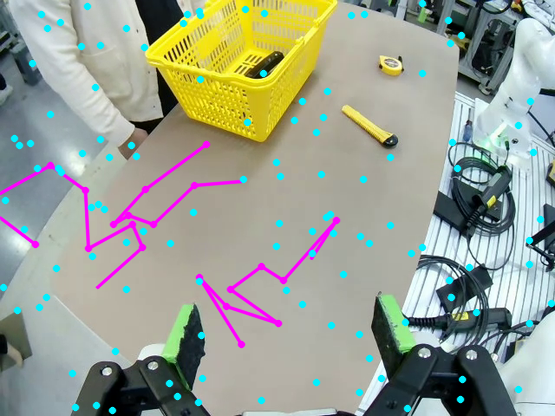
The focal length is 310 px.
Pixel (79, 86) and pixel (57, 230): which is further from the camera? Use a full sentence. Of the two, pixel (79, 86) and pixel (57, 230), the farther is pixel (57, 230).
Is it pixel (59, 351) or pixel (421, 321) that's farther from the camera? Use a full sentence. Of pixel (59, 351) and pixel (421, 321), the one farther from the camera is pixel (59, 351).
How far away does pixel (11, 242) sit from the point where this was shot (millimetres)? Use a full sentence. The range from the camera to pixel (11, 242) is 1471mm.
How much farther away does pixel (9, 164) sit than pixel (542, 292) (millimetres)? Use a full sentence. Behind pixel (542, 292), at a greater camera distance, sits pixel (9, 164), by 1183mm.
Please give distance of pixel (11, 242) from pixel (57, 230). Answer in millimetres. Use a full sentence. distance from pixel (11, 242) to pixel (57, 230) is roughly 430mm
